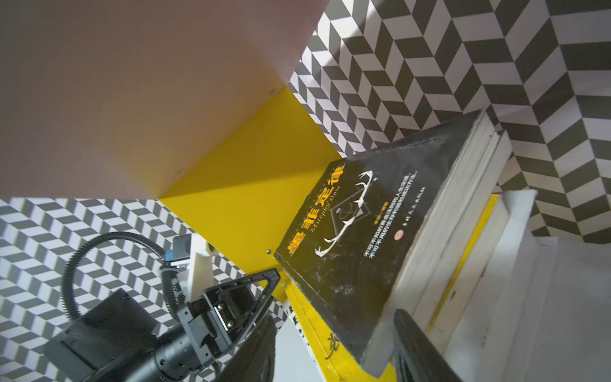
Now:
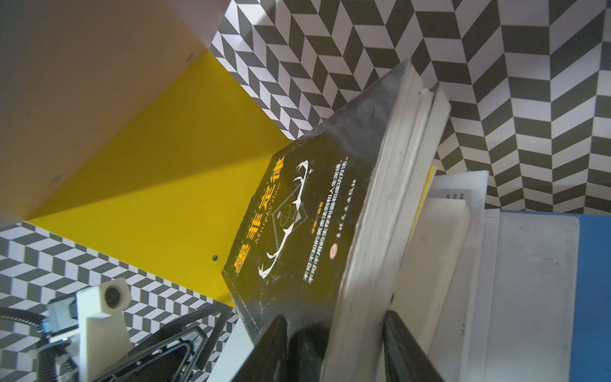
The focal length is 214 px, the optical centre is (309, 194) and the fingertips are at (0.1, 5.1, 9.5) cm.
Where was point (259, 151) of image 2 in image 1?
[315, 166]
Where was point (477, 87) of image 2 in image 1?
[538, 108]
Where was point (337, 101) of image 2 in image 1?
[389, 125]
